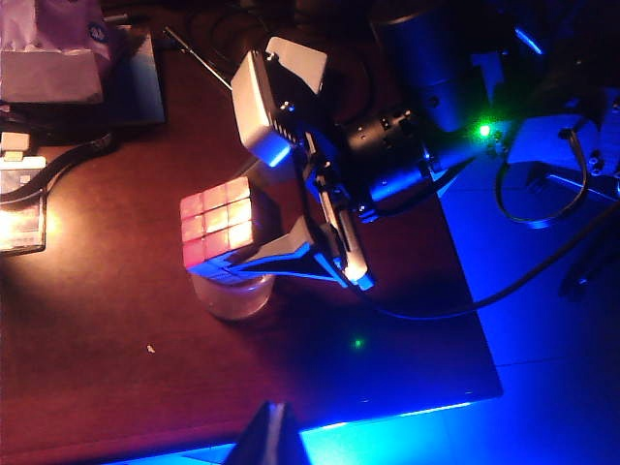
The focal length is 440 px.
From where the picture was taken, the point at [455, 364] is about 44.5 cm away.
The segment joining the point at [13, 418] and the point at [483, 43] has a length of 43.7 cm.
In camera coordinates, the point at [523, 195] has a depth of 159.8 cm.
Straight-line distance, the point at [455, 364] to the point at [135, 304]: 31.8 cm.
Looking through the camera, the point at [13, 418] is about 35.2 cm away.
